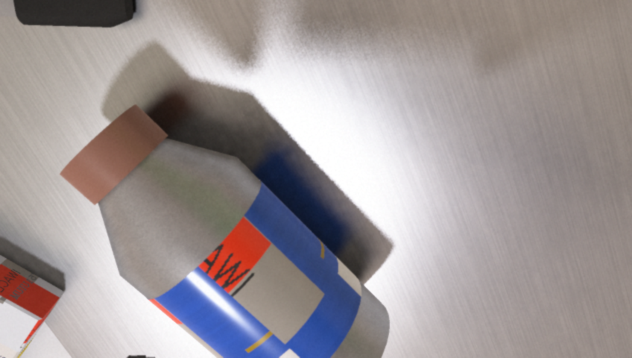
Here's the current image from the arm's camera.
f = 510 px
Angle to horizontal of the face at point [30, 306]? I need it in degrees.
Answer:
89
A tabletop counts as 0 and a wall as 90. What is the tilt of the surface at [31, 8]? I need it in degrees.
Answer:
0
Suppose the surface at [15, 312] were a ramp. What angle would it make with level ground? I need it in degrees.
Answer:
1
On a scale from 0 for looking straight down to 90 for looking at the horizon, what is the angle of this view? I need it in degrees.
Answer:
21
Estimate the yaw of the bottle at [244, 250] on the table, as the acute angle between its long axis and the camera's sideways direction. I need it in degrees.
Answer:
48
